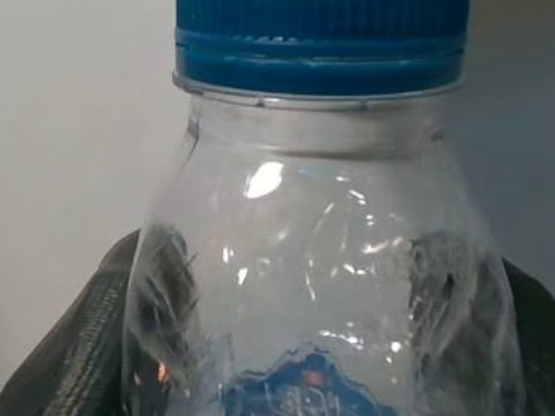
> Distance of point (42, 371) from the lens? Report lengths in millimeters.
~65 millimeters.
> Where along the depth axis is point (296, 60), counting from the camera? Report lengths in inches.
~2.4 inches.
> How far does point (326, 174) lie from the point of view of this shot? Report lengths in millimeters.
~66 millimeters.
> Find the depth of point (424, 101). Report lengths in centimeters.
~6.5 centimeters.
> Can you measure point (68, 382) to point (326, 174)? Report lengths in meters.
~0.035 meters.
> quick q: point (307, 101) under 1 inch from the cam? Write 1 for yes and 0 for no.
0
